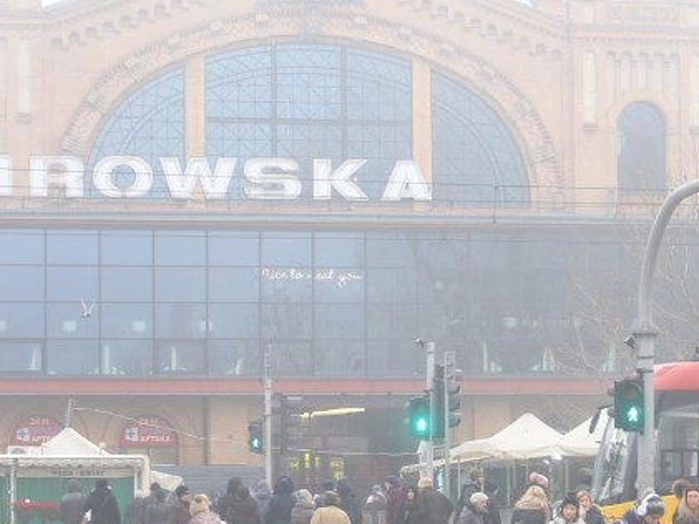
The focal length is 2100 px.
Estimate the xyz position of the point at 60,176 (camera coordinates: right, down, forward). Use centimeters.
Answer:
(-953, -282, 6970)

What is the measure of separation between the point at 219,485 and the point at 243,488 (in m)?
32.7

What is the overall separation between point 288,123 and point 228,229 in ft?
18.0

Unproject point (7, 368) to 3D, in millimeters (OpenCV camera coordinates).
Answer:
(-10719, 3358, 66094)

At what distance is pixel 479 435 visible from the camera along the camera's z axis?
6883cm

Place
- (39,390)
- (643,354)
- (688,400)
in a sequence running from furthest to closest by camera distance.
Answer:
(39,390)
(688,400)
(643,354)

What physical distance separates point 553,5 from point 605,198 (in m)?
8.42

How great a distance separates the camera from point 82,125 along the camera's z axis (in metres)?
72.0

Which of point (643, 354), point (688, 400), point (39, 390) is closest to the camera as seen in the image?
point (643, 354)

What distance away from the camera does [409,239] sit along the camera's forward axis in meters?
68.2

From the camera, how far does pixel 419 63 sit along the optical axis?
73493 mm

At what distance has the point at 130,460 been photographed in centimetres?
4636

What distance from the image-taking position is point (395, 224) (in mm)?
68208

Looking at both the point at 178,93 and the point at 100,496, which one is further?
the point at 178,93

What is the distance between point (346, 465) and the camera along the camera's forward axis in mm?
66587

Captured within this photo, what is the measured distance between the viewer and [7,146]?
71631 millimetres

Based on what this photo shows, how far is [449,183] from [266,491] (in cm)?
3351

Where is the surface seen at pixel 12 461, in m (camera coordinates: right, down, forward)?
(-7.11, 4.22, 44.44)

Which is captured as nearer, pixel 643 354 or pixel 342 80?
pixel 643 354

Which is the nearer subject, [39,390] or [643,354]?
[643,354]

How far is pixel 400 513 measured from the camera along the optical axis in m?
34.2

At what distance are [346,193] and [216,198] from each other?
4322 millimetres

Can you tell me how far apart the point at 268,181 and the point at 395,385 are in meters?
8.18
